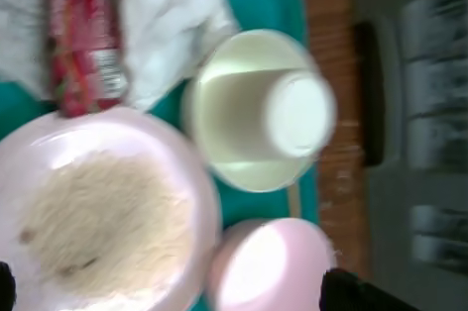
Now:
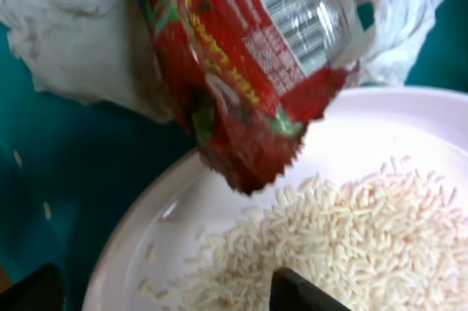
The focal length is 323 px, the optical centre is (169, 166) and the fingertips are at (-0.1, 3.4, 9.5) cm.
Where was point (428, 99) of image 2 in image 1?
[143, 121]
